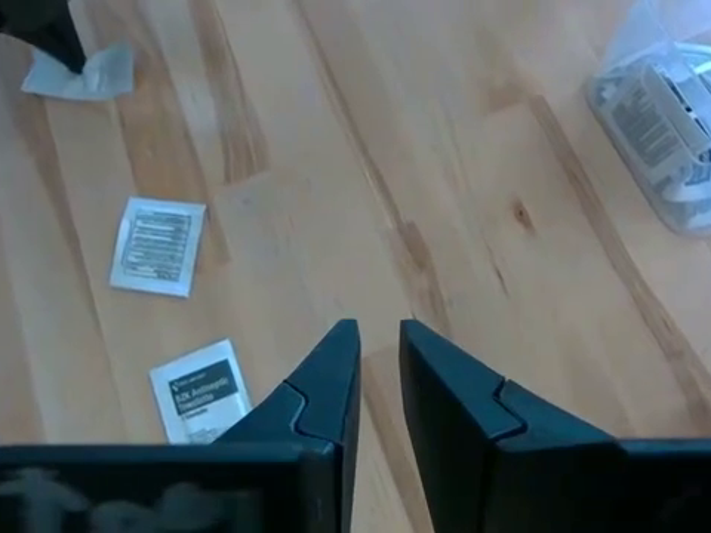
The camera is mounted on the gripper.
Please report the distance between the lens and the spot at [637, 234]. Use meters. Roughly 0.285 m
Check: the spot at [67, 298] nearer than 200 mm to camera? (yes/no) No
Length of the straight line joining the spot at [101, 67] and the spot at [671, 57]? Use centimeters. Roughly 35.8 cm
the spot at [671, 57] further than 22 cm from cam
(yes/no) Yes
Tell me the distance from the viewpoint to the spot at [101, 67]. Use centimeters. Roughly 31.8 cm
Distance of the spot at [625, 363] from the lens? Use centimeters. Roughly 26.9 cm
